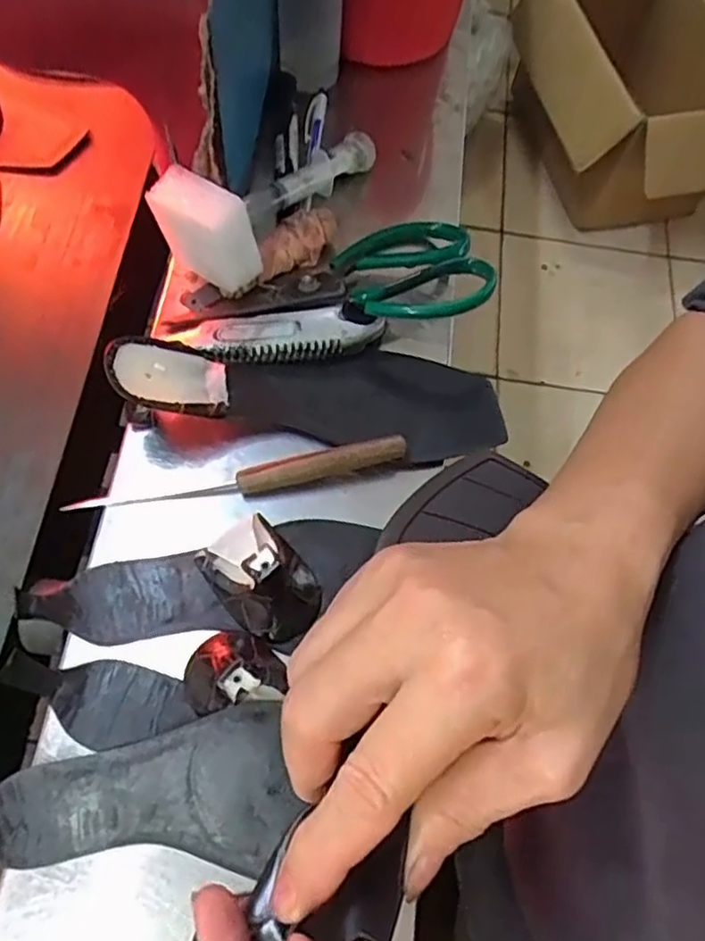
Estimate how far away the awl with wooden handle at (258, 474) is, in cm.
39.3
